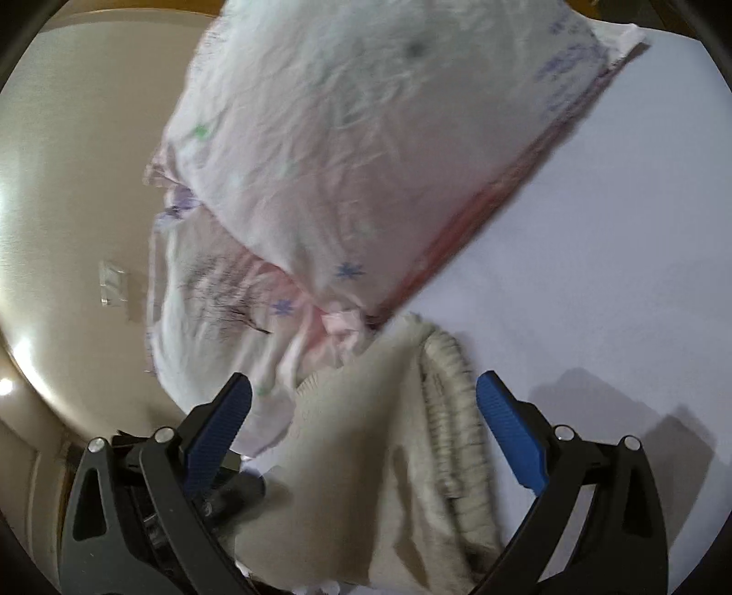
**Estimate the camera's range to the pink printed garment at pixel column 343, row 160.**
about 19.4cm

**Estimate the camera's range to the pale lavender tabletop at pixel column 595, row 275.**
about 12.3cm

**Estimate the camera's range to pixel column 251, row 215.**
about 24.6cm

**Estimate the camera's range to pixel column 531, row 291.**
about 16.4cm

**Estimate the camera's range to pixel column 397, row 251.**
about 25.4cm

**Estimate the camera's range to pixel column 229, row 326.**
about 34.8cm

